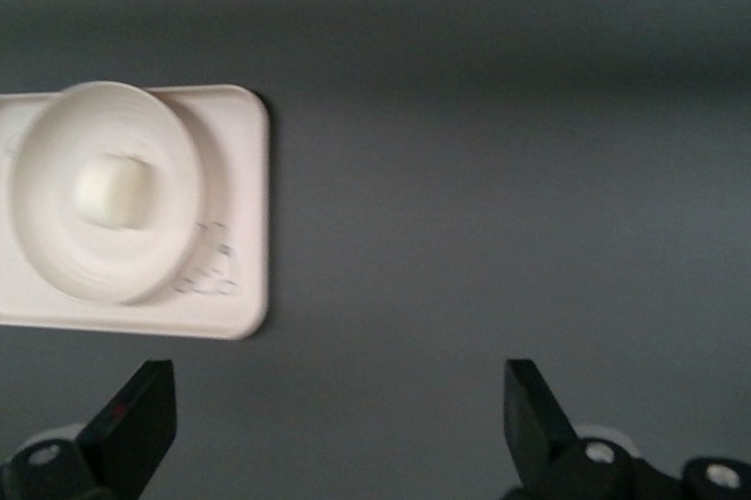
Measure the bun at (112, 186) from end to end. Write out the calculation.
Real size: about 6.7 cm
Opposite edges: (107, 227), (116, 156)
Apparent size = sqrt((116 - 107)^2 + (227 - 156)^2) = 72 px
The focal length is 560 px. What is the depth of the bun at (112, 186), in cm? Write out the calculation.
Depth = focal length * real size / apparent size = 560 * 6.7 / 72 = 52.1 cm
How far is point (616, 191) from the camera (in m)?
0.44
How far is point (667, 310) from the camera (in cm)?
42.9
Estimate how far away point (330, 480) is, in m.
0.48
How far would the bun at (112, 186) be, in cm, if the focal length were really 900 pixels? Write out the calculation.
Depth = focal length * real size / apparent size = 900 * 6.7 / 72 = 83.8 cm
